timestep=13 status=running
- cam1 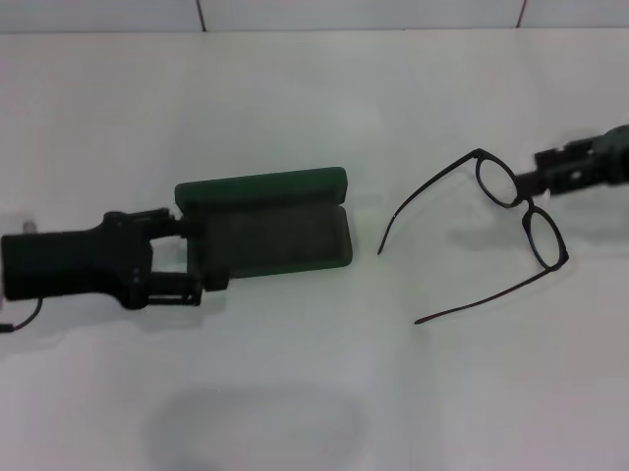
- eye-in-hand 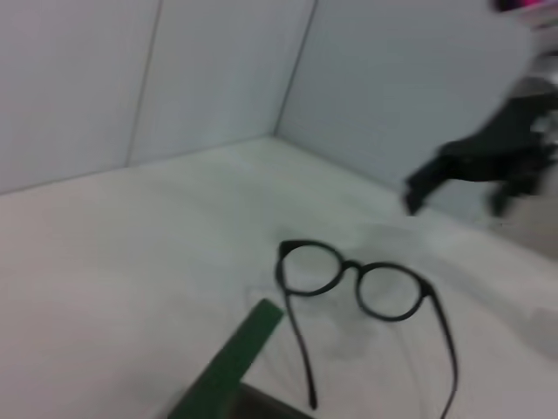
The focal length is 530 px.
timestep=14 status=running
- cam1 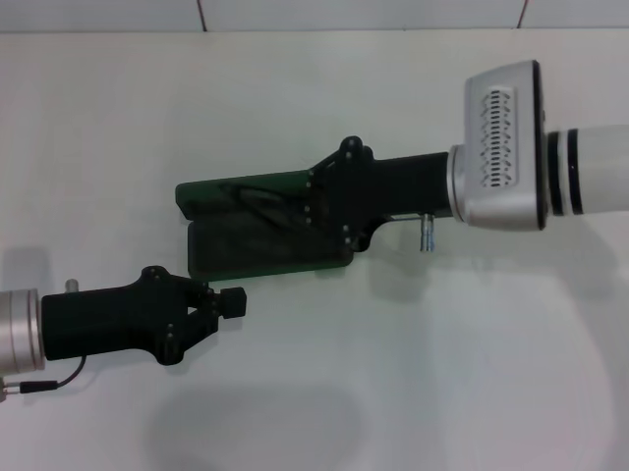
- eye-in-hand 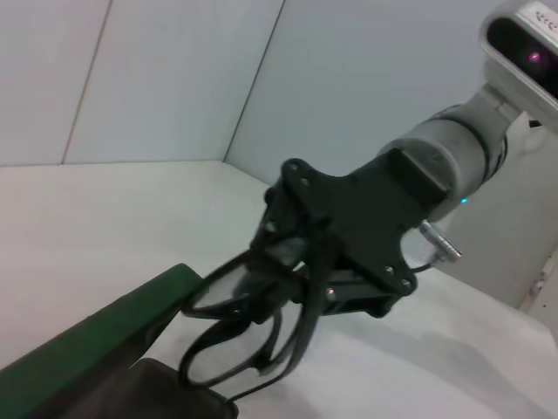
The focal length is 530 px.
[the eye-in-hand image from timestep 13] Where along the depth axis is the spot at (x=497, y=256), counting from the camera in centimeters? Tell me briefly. Somewhere near 75.3 centimetres.
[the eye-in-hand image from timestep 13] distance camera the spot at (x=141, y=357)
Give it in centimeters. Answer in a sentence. It's 35.4 centimetres away.
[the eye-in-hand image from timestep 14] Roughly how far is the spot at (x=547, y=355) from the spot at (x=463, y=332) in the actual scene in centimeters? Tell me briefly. About 12.8 centimetres.
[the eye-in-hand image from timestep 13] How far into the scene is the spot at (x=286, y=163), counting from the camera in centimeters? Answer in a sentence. Its depth is about 83.4 centimetres.
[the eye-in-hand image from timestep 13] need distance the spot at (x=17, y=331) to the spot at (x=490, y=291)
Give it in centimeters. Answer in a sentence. I'd say 51.0 centimetres.
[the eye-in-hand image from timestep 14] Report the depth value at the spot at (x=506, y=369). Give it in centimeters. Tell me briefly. Roughly 56.5 centimetres.
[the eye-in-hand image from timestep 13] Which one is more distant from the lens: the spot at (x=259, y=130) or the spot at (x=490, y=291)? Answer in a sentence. The spot at (x=259, y=130) is farther.
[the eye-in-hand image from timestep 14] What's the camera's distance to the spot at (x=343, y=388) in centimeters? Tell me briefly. Depth: 40.0 centimetres.
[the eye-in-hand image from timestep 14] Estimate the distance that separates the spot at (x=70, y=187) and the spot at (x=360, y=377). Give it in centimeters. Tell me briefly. Roughly 34.1 centimetres in a straight line.
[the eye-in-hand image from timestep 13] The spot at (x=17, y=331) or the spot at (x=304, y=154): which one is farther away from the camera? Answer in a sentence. It's the spot at (x=304, y=154).
